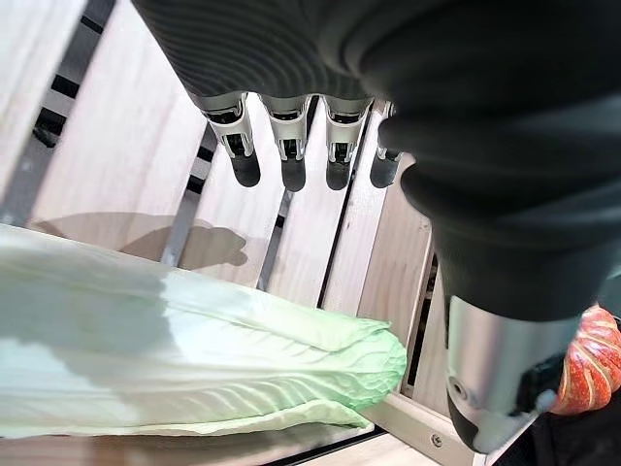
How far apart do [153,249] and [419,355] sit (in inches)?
9.07

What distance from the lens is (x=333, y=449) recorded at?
0.179 metres

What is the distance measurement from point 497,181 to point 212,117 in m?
0.111

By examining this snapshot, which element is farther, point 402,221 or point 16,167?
point 402,221

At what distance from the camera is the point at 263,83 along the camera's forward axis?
8.2 cm

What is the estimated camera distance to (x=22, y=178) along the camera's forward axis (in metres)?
0.135

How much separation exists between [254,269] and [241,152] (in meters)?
0.105

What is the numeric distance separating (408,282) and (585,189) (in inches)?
10.24

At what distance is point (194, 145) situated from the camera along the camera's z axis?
0.182m

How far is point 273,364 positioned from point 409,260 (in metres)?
0.194

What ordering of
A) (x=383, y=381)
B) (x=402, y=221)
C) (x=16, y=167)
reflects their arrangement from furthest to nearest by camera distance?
(x=402, y=221), (x=383, y=381), (x=16, y=167)

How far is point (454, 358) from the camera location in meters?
0.069

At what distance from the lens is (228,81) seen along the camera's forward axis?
8.4 cm

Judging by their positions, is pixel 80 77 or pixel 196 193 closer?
pixel 80 77

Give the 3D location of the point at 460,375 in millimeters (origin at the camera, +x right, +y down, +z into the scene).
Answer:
(32, 28, 68)

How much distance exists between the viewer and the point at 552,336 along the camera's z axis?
55mm

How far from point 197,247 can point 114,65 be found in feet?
0.337

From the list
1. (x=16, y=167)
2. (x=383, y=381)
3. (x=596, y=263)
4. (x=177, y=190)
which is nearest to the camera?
(x=596, y=263)

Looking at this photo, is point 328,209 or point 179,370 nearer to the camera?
point 179,370

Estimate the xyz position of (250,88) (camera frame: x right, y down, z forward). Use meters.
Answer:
(-0.019, -0.045, 0.085)

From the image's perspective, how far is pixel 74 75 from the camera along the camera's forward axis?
14.0cm

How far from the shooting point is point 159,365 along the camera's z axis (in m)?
0.113

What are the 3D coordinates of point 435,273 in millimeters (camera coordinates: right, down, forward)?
(111, 21, 285)
